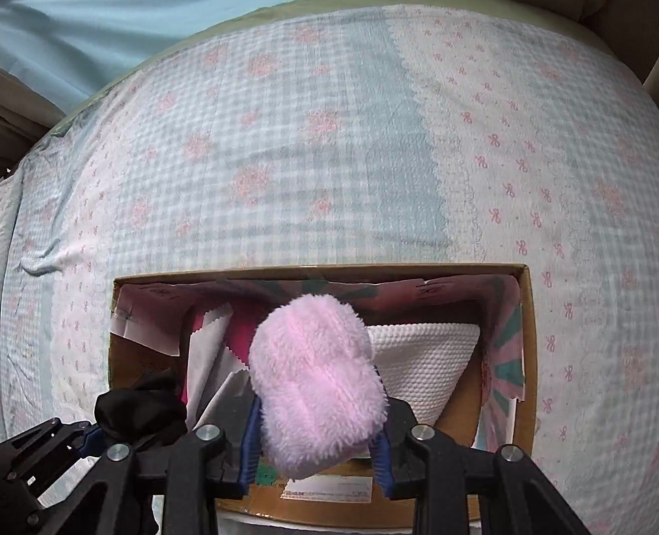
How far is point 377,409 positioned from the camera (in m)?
0.093

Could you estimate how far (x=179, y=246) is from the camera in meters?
0.323

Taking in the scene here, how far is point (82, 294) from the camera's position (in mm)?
348

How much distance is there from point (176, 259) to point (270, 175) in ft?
0.472

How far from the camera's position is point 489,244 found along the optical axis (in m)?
0.261

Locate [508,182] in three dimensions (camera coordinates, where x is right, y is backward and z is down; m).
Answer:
(0.185, -0.269, -0.092)

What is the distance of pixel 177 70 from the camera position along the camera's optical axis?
1.367 ft

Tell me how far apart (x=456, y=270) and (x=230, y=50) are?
48.7cm

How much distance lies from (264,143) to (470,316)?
0.939 feet

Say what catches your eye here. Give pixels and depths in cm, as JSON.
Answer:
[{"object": "white textured paper towel", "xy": [421, 366], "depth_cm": 19.3}]

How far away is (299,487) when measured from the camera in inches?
7.17

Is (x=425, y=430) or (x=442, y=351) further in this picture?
(x=442, y=351)

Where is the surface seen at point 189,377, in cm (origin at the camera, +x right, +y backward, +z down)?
(-10.8, -20.6, 8.3)

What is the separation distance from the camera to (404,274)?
0.180 metres

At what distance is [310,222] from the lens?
0.979ft

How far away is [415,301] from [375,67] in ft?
1.008

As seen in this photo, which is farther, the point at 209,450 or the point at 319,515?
the point at 319,515

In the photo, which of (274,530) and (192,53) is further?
(192,53)
